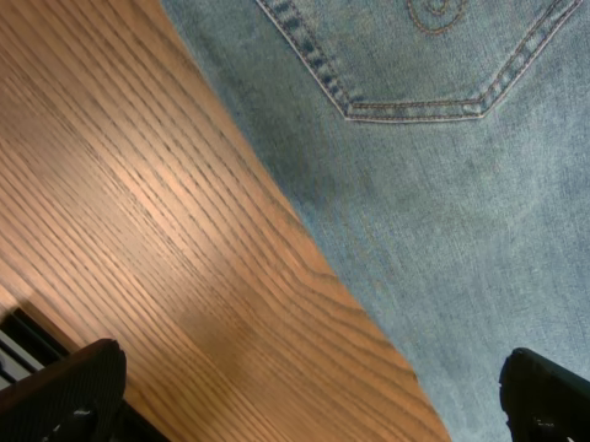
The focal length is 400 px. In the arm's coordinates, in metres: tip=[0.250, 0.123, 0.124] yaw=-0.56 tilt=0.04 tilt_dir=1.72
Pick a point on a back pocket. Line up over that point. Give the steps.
Back pocket: at (414, 60)
Where the gripper would land: (322, 182)
Gap right in the image ≈ 0.043 m
Gap up in the image ≈ 0.063 m
Image right, in the arm's axes = (cos(yaw), sin(yaw)) = (cos(-0.56), sin(-0.56)) = (0.847, -0.531)
Image up, in the arm's axes = (-sin(yaw), cos(yaw)) = (0.531, 0.847)
Move = gap right · image right + gap up · image up = 0.043 · (0.847, -0.531) + 0.063 · (0.531, 0.847) = (0.070, 0.031) m
Target = tip + move = (0.250, 0.123) + (0.070, 0.031) = (0.320, 0.154) m
Distance to move = √(0.070² + 0.031²) = 0.077 m
Already lined up (within 0.02 m)? 0.077 ≥ 0.02, so no
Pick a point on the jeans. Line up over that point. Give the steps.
Jeans: at (477, 130)
Where the gripper would land: (322, 182)
Gap right in the image ≈ 0.078 m
Gap up in the image ≈ 0.030 m
Image right, in the arm's axes = (cos(yaw), sin(yaw)) = (cos(-0.56), sin(-0.56)) = (0.847, -0.531)
Image up, in the arm's axes = (-sin(yaw), cos(yaw)) = (0.531, 0.847)
Move = gap right · image right + gap up · image up = 0.078 · (0.847, -0.531) + 0.030 · (0.531, 0.847) = (0.082, -0.016) m
Target = tip + move = (0.250, 0.123) + (0.082, -0.016) = (0.332, 0.107) m
Distance to move = √(0.082² + (-0.016)²) = 0.084 m
Already lined up (within 0.02 m)? 0.084 ≥ 0.02, so no
